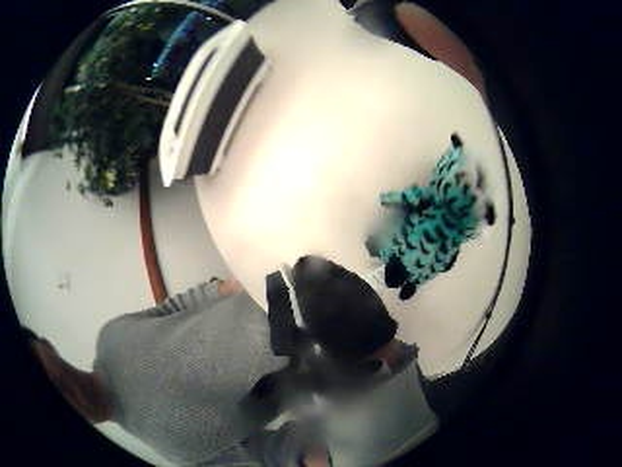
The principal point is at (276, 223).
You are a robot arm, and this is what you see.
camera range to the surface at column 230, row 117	23.3 centimeters
